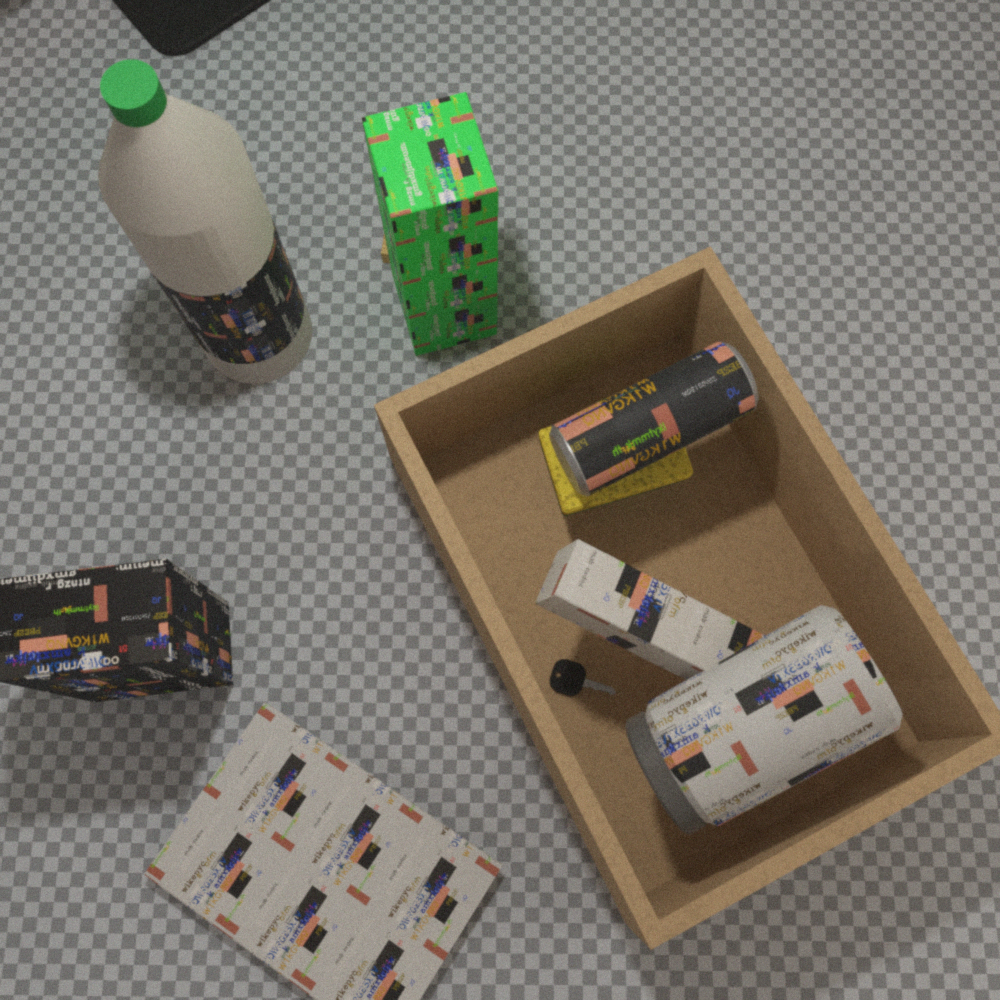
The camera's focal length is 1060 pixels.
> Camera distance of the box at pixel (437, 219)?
approximately 25.8 in
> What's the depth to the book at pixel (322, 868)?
approximately 28.7 in
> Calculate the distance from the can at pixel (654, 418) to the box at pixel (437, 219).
approximately 7.3 in
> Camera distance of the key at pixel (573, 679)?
approximately 30.4 in
